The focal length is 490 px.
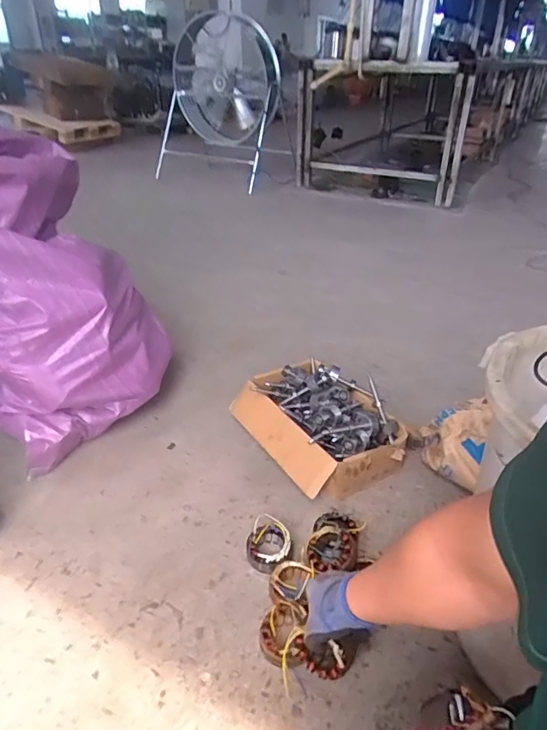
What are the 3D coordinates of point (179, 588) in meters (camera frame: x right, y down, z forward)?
(-0.170, 0.402, 0.885)

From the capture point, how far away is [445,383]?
142.1cm

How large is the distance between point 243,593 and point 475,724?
542 mm

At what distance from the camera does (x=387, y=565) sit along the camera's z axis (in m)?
0.49

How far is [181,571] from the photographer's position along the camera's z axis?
0.92m

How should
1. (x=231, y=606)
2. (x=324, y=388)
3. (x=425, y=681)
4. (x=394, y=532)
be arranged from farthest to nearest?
(x=324, y=388), (x=394, y=532), (x=231, y=606), (x=425, y=681)

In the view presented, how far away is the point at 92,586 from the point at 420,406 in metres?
0.95

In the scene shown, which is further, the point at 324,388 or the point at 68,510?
the point at 324,388

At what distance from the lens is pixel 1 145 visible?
3.715 feet

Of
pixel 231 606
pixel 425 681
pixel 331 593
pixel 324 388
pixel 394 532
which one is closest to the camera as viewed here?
pixel 331 593

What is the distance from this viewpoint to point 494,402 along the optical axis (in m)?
0.57

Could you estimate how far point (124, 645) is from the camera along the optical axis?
0.80 metres

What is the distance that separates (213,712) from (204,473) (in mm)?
490

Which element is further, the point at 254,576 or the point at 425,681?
the point at 254,576

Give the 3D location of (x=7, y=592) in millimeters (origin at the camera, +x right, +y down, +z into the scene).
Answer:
(-470, 403, 872)

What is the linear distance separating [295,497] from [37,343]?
628mm

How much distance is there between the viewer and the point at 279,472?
3.643ft

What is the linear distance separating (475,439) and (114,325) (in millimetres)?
837

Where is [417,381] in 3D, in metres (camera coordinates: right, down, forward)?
(0.425, 0.047, 1.451)

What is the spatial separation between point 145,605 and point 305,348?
989 mm

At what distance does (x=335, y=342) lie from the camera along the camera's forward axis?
1.70 meters

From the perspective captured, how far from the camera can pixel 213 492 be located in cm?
108.4
